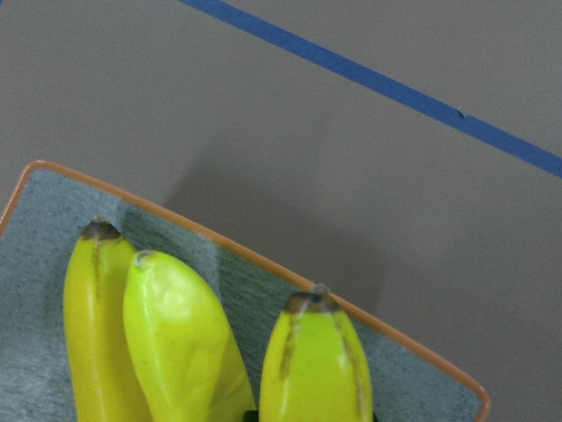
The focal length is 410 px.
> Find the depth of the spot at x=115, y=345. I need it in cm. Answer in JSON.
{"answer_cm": 13.1}
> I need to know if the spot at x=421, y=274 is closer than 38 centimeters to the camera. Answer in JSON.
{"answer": true}
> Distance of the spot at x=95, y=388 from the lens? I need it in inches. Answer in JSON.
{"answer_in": 5.0}
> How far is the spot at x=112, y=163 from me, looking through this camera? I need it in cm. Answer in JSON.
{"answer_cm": 23.0}
